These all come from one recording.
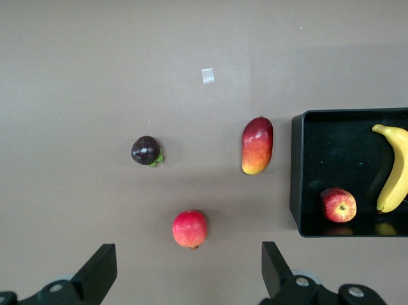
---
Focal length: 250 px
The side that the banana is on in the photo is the right.
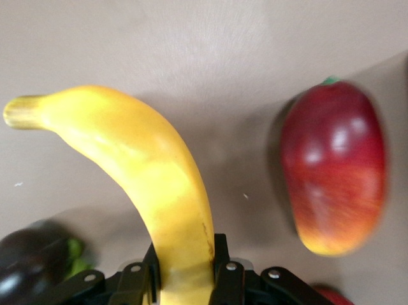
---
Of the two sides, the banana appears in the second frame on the left.
